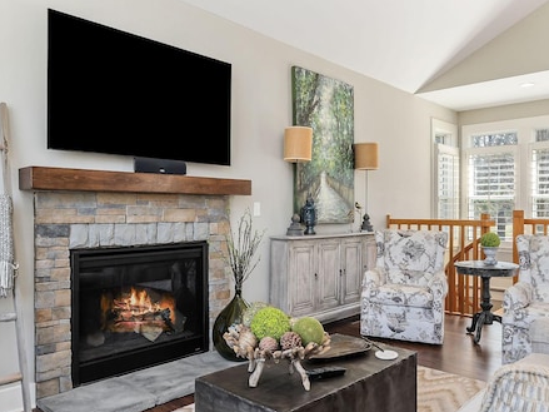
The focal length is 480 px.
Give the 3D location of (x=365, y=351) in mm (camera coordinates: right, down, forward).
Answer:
(443, 708, 2371)

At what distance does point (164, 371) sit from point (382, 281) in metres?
2.16

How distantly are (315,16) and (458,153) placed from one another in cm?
412

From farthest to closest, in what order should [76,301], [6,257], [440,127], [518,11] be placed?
[440,127]
[518,11]
[76,301]
[6,257]

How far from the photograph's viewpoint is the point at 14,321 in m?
2.62

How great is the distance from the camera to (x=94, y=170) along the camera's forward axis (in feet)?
9.71

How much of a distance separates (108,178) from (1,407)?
1.46 metres

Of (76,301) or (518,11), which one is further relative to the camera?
(518,11)

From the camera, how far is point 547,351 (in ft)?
7.70

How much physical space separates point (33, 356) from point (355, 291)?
3237 millimetres

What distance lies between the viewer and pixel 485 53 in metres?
5.91

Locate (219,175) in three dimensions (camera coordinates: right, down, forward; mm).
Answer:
(-458, -248, 3974)

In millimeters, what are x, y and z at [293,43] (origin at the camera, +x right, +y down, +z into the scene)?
(176, -1557, 4625)

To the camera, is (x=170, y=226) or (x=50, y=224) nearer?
(x=50, y=224)

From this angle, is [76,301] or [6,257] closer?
[6,257]

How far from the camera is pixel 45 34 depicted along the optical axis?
291 cm

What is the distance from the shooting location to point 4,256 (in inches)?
98.5

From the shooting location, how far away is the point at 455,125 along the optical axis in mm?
7550

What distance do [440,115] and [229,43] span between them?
13.6 feet

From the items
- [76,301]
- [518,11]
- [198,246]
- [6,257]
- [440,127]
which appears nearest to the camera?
[6,257]

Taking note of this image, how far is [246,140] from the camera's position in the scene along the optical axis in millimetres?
4239

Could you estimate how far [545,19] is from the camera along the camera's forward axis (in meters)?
5.46

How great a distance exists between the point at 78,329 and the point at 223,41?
251cm
